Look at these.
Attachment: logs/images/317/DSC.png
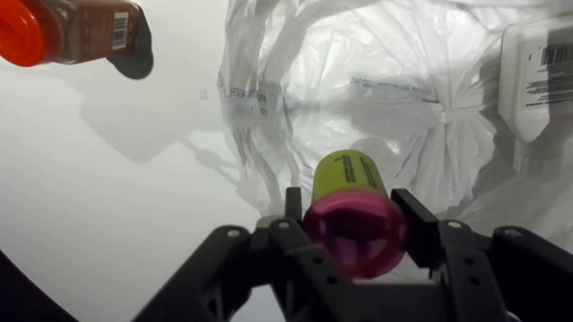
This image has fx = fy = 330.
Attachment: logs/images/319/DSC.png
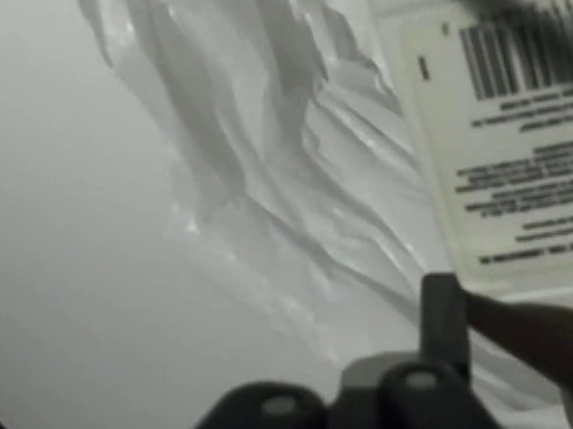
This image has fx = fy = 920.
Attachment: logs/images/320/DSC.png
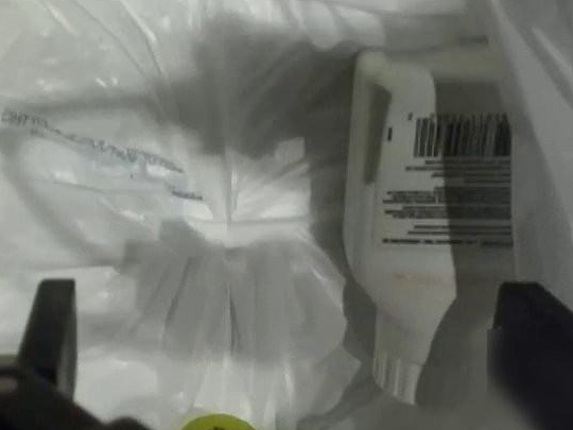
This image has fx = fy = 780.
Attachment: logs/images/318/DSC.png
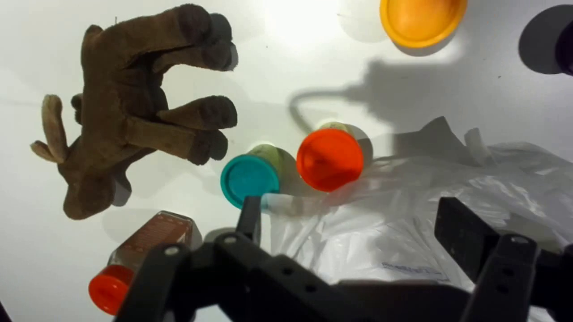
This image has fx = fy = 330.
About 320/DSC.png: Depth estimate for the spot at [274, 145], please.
About 0.257 meters
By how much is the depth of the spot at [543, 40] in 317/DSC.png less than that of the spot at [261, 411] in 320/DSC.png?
0.085 meters
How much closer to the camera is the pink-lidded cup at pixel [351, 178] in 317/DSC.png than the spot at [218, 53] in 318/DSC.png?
0.112 meters
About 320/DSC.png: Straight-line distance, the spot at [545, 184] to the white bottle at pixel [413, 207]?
About 0.045 meters
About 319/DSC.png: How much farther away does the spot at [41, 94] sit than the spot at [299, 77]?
About 0.097 meters
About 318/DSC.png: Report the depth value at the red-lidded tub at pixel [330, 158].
About 0.252 meters
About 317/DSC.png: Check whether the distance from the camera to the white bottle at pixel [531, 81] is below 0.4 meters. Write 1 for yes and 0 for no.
1
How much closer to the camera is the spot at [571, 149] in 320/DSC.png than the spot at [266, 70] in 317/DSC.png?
0.087 meters
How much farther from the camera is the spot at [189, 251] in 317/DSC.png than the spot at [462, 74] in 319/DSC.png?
0.273 meters
